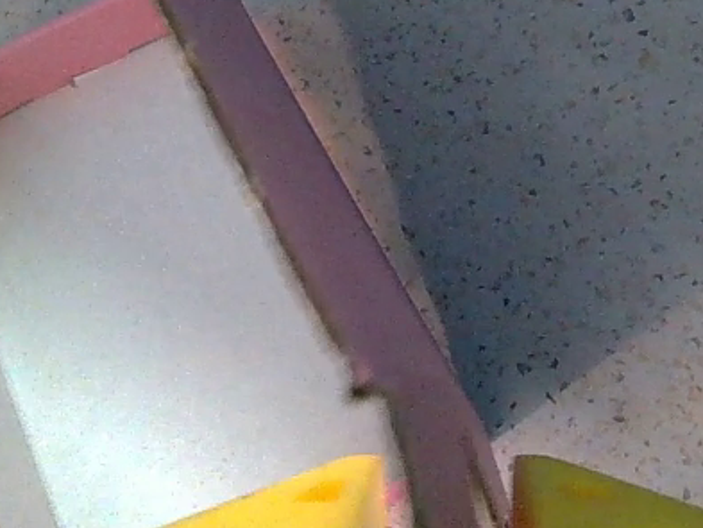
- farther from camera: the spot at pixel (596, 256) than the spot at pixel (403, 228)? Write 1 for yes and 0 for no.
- 0
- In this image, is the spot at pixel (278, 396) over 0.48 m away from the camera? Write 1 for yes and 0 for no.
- 0
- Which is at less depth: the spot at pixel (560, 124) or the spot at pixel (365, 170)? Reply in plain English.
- The spot at pixel (560, 124) is nearer the lens.
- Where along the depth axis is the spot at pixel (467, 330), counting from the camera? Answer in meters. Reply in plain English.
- Close to 0.223 m.
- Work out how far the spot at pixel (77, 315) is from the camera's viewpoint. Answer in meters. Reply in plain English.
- 0.277 m or so.
